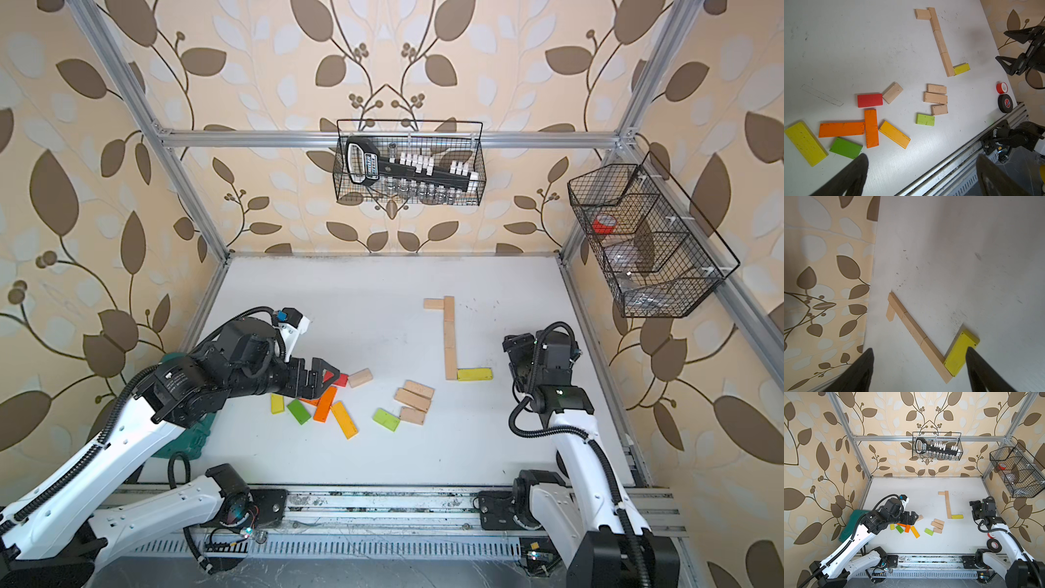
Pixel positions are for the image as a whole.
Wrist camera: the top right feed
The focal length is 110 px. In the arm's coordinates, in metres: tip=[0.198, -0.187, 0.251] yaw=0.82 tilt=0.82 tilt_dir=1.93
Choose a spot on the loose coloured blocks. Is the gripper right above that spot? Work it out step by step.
Loose coloured blocks: at (871, 128)
Going straight down, the gripper lands at: (885, 137)
Gap right in the image ≈ -0.038 m
Gap up in the image ≈ 0.023 m
Image right, in the arm's axes = (cos(yaw), sin(yaw)) = (cos(0.82), sin(0.82)) = (0.682, 0.731)
Image up, in the arm's axes = (-sin(yaw), cos(yaw)) = (-0.731, 0.682)
Move = gap right * image right + gap up * image up = -0.038 * (0.682, 0.731) + 0.023 * (-0.731, 0.682) = (-0.043, -0.012) m
New position = tip + move = (0.198, -0.187) + (-0.043, -0.012) = (0.155, -0.199) m
Distance to move = sqrt((-0.043)^2 + (-0.012)^2) = 0.045 m
Lined up (within 0.02 m)? 0.045 >= 0.02, so no
